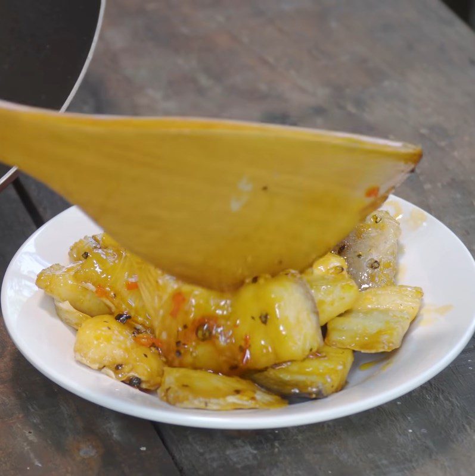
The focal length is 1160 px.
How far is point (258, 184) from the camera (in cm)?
47.2
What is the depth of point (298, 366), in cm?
49.2
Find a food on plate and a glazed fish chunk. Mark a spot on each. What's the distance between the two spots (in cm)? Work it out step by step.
Food on plate: pixel (233, 323), depth ≈ 49.7 cm
Glazed fish chunk: pixel (202, 310), depth ≈ 50.2 cm
Difference across the image ≈ 1.4 cm
Depth difference = 50.2 - 49.7 = 0.5 cm
Total distance = √(difference across the image² + depth difference²) = √(1.4² + 0.5²) = 1.5 cm
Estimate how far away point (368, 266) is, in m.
0.564
